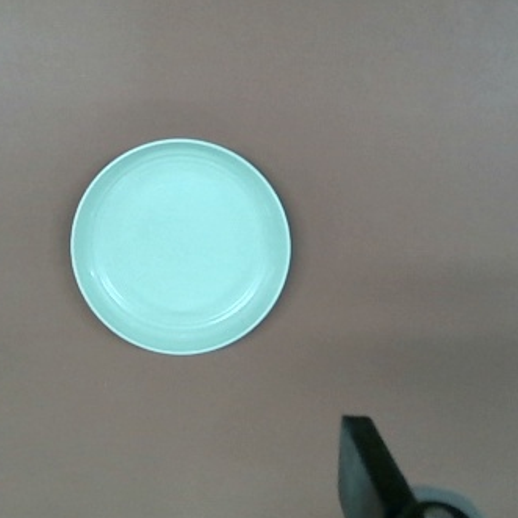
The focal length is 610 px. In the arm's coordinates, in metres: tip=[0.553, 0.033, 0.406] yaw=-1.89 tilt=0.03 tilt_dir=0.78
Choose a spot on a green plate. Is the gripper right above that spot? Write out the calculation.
Green plate: at (180, 246)
Where the gripper would land: (204, 229)
Gap right in the picture ≈ -0.023 m
Gap up in the picture ≈ -0.016 m
Picture right, in the arm's axes = (cos(yaw), sin(yaw)) = (cos(-1.89), sin(-1.89)) = (-0.314, -0.949)
Picture up, in the arm's axes = (-sin(yaw), cos(yaw)) = (0.949, -0.314)
Move = gap right · picture right + gap up · picture up = -0.023 · (-0.314, -0.949) + (-0.016) · (0.949, -0.314) = (-0.008, 0.027) m
Target = tip + move = (0.553, 0.033) + (-0.008, 0.027) = (0.545, 0.060) m
Length of the move = √((-0.008)² + 0.027²) = 0.028 m
Lined up (within 0.02 m)? 0.028 ≥ 0.02, so no
